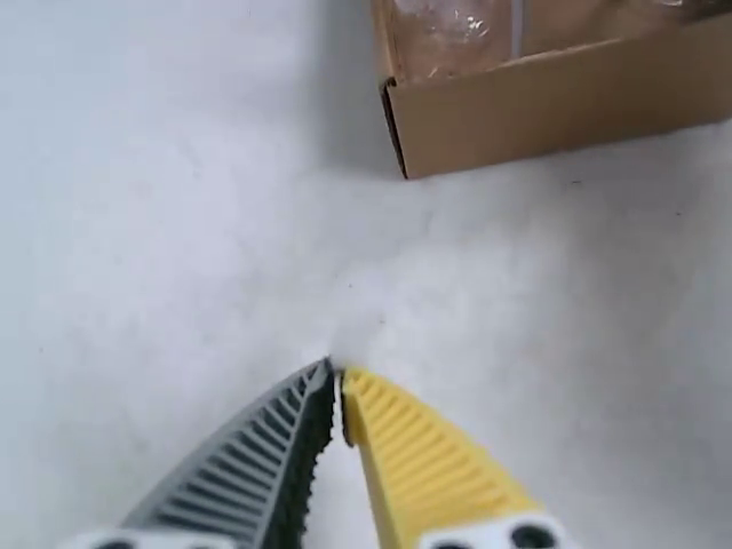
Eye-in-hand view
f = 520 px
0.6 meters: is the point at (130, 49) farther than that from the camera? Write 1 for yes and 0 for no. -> 0
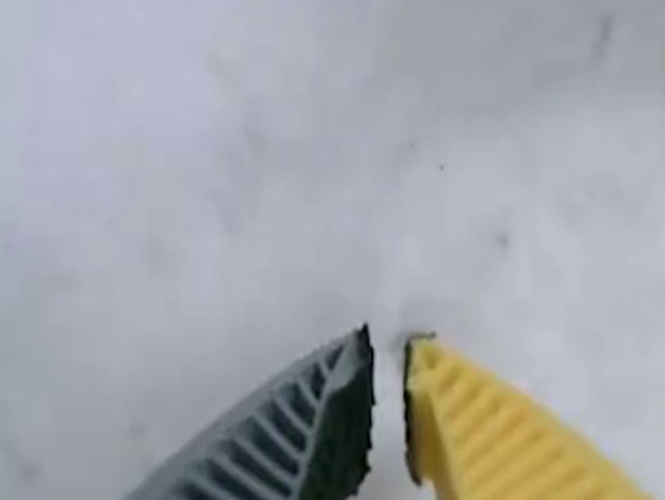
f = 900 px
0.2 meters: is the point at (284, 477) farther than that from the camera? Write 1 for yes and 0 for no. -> 0
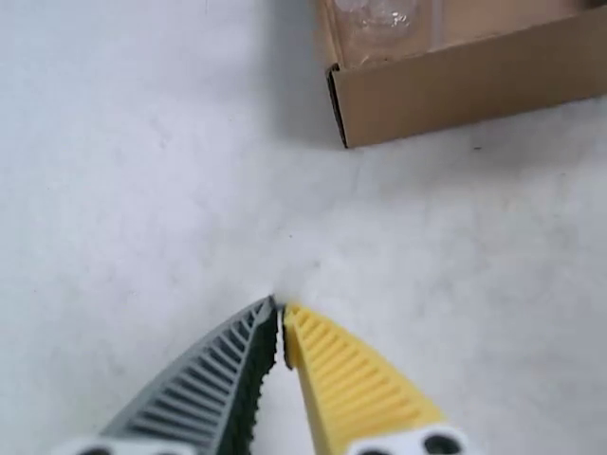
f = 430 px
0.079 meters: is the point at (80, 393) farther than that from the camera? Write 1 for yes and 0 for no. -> 1
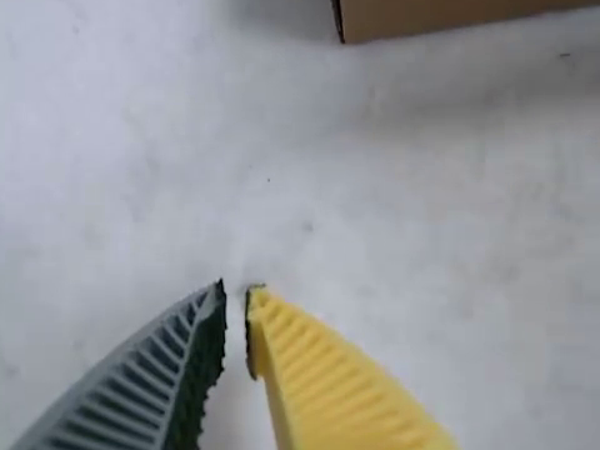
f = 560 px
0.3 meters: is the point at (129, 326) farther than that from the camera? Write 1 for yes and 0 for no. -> 0
